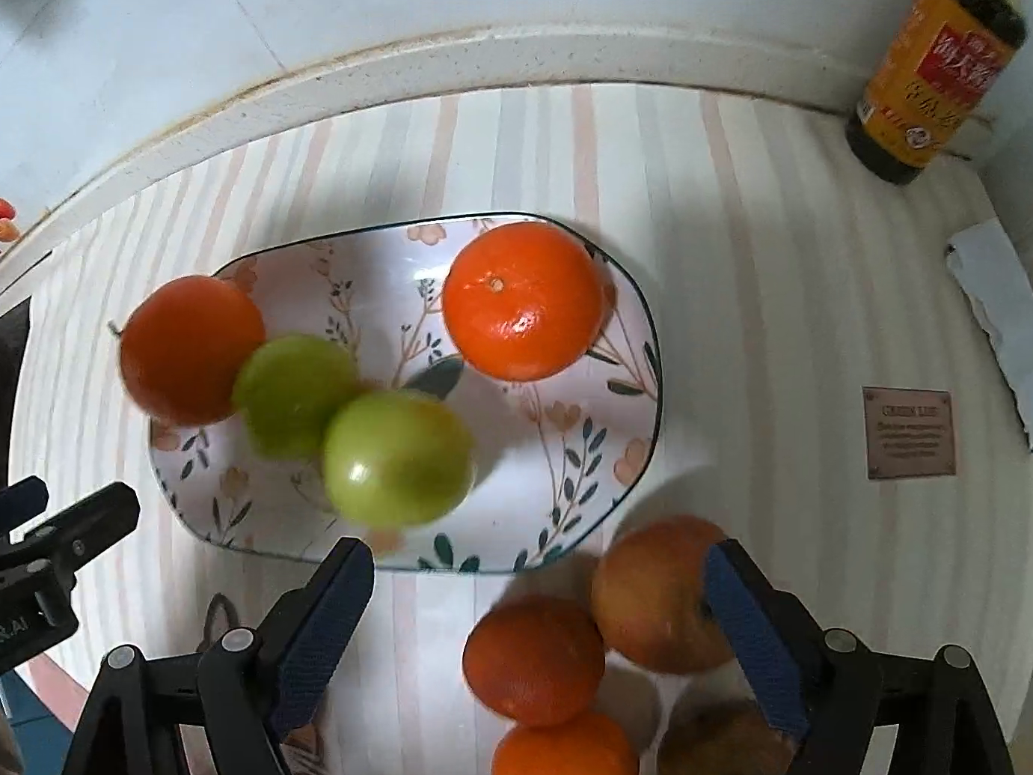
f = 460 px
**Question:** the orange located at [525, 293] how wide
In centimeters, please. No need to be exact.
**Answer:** 6cm

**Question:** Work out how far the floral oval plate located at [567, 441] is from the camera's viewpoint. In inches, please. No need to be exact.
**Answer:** 8in

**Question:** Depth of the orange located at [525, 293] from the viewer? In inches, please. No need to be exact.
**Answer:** 6in

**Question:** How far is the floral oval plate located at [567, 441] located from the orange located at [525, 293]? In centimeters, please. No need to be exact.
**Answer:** 7cm

